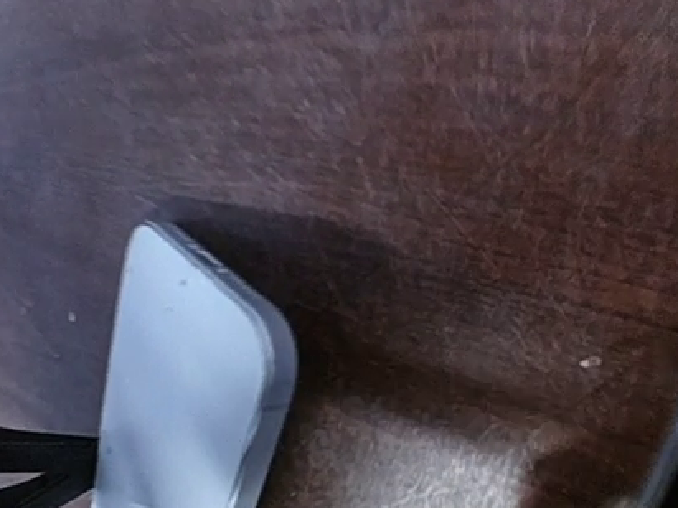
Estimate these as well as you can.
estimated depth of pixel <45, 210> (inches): 7.1
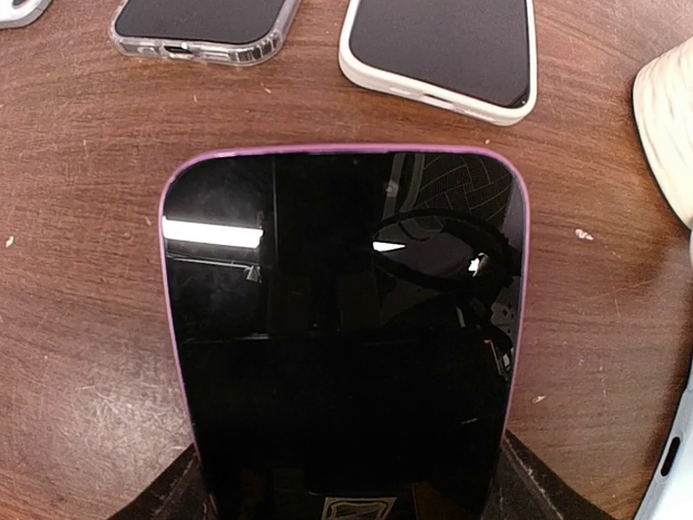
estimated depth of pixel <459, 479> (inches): 3.1
